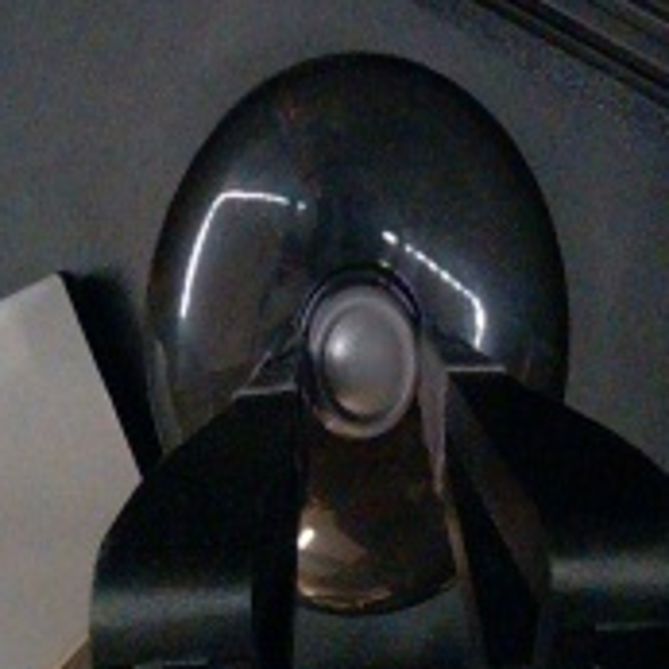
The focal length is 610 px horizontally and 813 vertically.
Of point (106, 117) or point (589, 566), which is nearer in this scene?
point (589, 566)

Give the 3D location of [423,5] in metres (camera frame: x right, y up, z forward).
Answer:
(0.030, 0.083, 0.200)

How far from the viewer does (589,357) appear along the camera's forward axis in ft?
0.69

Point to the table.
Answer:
(71, 75)

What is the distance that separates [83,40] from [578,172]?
0.17 metres

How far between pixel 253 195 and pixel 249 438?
0.192 feet

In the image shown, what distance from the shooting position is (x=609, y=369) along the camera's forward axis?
210 millimetres

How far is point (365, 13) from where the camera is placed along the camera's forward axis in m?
0.20

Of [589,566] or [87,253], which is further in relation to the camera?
[87,253]

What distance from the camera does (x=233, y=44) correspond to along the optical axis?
20.1cm

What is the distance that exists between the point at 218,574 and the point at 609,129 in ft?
0.60

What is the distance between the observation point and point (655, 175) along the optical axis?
20.4 centimetres

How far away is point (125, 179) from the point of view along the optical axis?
0.677ft

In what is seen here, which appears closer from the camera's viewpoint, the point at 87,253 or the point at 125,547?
the point at 125,547

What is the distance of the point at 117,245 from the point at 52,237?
2.3cm

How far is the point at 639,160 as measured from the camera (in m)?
0.20

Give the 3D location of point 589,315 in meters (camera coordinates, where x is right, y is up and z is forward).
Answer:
(0.088, 0.005, 0.208)

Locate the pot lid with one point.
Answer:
[342,268]

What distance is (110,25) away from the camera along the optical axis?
201 mm
